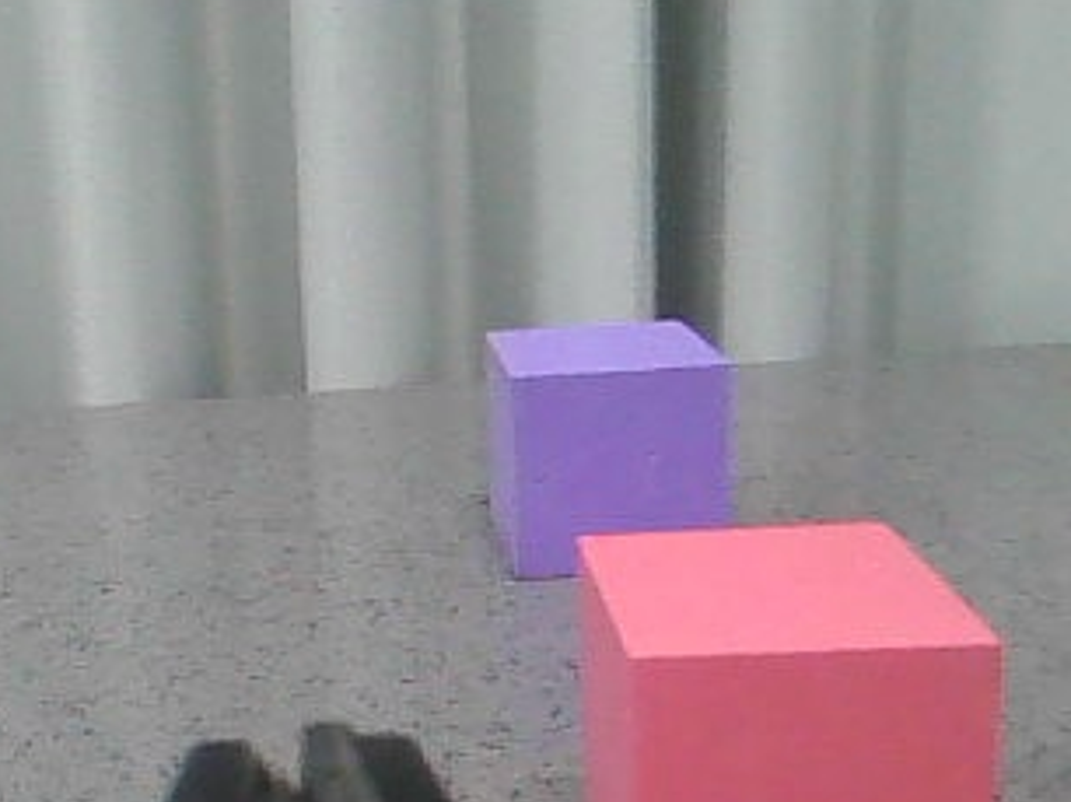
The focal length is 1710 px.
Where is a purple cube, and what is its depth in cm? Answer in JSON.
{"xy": [614, 415], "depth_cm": 47.7}
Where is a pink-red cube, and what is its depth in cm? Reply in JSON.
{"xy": [792, 681], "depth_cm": 28.0}
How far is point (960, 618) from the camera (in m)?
0.285
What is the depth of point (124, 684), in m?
0.432
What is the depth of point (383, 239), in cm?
70.5
